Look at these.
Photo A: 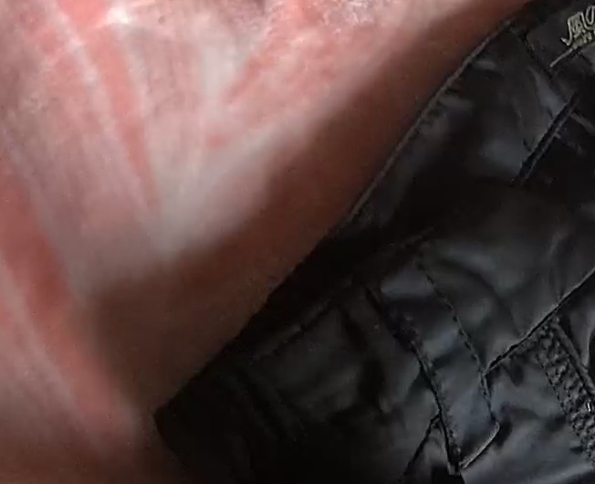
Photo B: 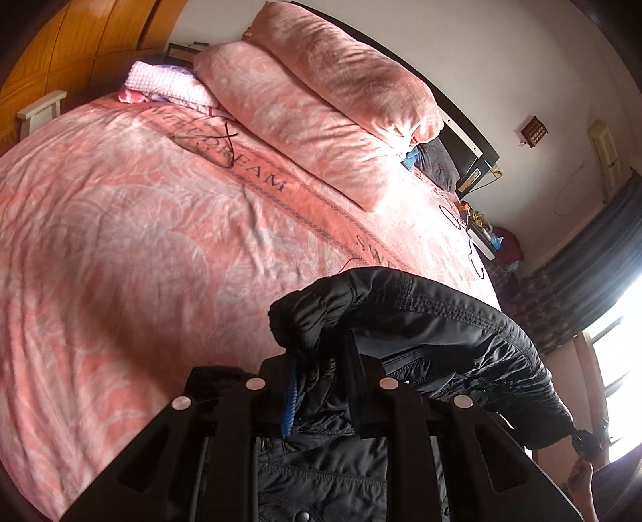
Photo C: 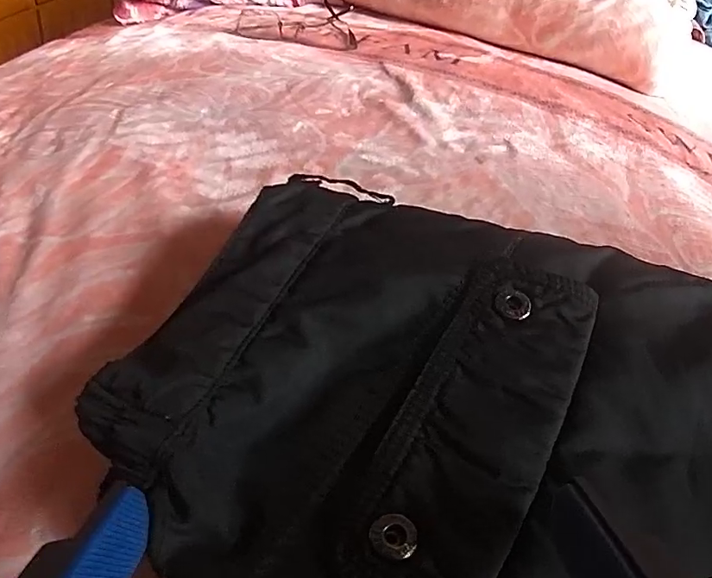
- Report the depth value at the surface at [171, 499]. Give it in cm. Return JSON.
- {"value_cm": 11.8}
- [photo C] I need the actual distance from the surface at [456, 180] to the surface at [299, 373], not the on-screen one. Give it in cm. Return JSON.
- {"value_cm": 19.7}
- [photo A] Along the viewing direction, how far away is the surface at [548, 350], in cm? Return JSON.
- {"value_cm": 12.6}
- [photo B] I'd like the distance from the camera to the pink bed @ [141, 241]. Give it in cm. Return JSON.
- {"value_cm": 23.6}
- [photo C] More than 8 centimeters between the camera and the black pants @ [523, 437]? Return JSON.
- {"value": true}
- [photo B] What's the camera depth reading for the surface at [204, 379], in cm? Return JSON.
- {"value_cm": 17.5}
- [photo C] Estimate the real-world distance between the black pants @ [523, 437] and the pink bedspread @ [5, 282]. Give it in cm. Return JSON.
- {"value_cm": 23.7}
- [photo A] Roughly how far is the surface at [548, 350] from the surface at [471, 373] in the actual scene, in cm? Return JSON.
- {"value_cm": 2.9}
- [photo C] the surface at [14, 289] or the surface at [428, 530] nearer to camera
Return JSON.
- {"value": "surface at [428, 530]"}
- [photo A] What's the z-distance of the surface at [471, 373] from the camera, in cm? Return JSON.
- {"value_cm": 11.1}
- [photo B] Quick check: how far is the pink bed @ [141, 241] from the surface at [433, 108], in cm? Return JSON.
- {"value_cm": 65.0}
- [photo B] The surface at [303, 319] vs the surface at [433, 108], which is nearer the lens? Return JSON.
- {"value": "surface at [303, 319]"}
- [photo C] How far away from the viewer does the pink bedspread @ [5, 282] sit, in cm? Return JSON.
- {"value_cm": 22.0}
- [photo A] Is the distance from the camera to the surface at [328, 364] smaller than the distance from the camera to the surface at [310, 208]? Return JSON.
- {"value": true}
